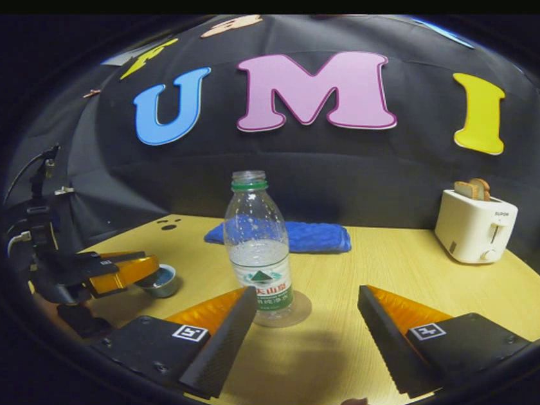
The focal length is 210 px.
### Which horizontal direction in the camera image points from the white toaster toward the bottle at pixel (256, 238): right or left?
left

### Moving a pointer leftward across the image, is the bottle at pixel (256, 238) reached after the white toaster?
yes

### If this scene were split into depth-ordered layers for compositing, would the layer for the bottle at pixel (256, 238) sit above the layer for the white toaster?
yes

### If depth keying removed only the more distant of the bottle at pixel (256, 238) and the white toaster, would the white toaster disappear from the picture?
yes

